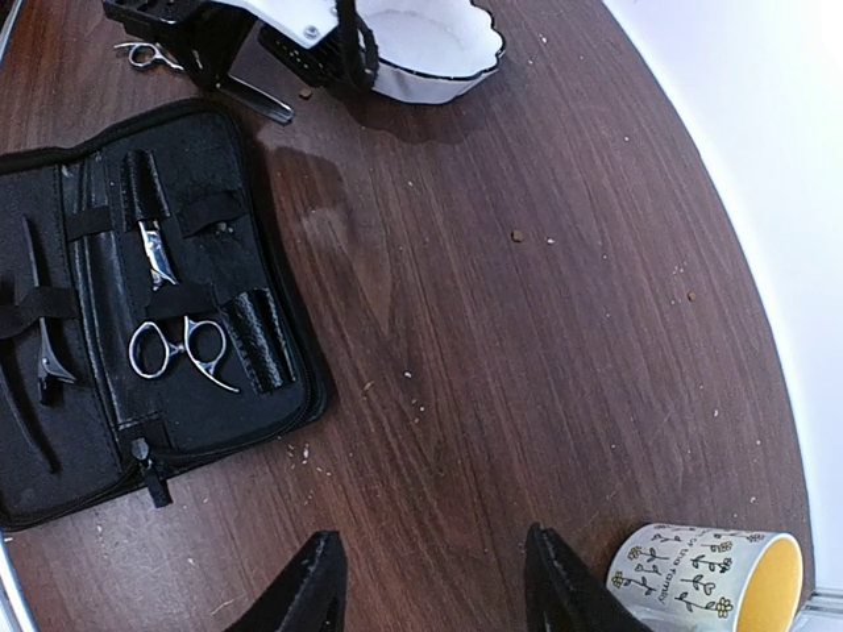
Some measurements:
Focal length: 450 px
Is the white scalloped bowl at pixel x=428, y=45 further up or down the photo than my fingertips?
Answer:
In the photo, the white scalloped bowl at pixel x=428, y=45 appears further up.
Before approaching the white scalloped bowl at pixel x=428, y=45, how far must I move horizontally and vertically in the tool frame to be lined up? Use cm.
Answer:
The gripper should go 0.2 centimetres to the left and 16.3 centimetres up.
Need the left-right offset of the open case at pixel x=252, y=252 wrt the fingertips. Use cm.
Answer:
About 10.1 centimetres to the left.
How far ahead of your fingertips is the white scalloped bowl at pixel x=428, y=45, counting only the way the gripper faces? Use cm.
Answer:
That'd be 33.7 centimetres.
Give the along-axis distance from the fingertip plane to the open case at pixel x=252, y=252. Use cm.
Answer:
That'd be 16.8 centimetres.
